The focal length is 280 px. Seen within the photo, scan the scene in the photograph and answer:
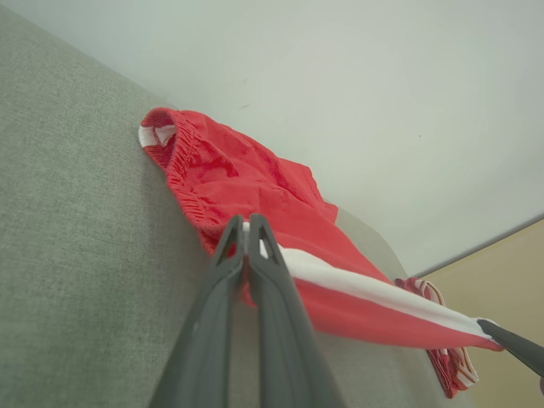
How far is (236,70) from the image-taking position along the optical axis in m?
0.463

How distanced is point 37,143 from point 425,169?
0.816 metres

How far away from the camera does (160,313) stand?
0.147 m

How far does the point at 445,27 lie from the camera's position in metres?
0.500

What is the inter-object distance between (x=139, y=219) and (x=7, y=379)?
104mm

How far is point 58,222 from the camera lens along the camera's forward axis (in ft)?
0.431

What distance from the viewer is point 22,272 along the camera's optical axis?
0.352ft

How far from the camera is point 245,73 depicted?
1.540 ft

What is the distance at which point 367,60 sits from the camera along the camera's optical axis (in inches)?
20.17

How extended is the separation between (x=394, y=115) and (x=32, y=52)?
612mm

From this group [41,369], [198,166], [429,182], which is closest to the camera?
[41,369]

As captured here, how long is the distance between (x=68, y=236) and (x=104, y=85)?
17.5 cm

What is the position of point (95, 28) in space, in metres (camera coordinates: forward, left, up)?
(0.364, 0.246, 0.248)

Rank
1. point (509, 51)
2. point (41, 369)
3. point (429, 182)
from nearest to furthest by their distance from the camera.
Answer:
point (41, 369) < point (509, 51) < point (429, 182)

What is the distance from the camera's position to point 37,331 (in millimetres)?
100

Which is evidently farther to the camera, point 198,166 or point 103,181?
point 198,166

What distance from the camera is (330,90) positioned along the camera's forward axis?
21.07 inches

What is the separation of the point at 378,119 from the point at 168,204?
0.539 meters

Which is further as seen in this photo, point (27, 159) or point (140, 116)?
point (140, 116)

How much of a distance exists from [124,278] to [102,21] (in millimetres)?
399

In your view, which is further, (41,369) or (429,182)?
(429,182)

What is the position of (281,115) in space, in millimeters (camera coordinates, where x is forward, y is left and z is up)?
(544, -18, 169)

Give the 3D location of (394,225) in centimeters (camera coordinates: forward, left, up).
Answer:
(92.2, -39.3, -7.0)
